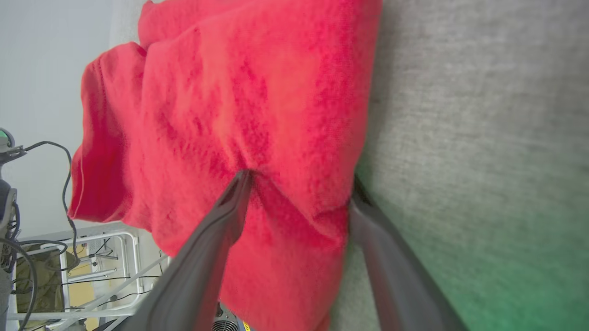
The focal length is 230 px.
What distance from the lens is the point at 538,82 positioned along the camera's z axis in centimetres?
4.6

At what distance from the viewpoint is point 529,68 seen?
0.046m

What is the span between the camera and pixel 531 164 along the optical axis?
49 mm

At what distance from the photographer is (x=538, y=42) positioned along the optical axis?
4.4 cm

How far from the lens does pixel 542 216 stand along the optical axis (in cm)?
4.8

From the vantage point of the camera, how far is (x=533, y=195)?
49mm

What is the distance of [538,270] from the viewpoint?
0.165ft
